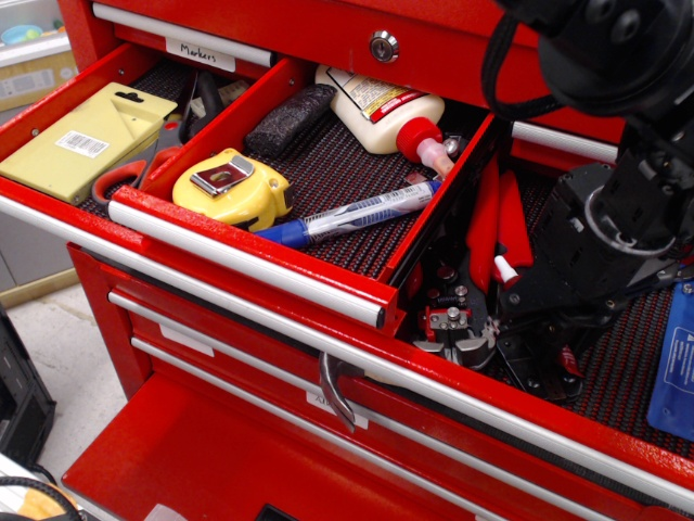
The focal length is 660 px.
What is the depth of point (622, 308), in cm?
33.7
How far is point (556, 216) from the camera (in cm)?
31.6
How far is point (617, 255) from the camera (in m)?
0.287
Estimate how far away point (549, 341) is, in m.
0.335
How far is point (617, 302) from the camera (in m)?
0.334
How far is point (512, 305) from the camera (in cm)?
30.9
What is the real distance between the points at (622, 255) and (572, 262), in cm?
3.5
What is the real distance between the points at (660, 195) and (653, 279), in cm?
10.7
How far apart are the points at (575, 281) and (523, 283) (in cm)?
2.5
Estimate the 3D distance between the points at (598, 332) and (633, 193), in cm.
10.8
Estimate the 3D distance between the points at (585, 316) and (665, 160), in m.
0.119
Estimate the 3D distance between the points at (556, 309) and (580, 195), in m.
0.061
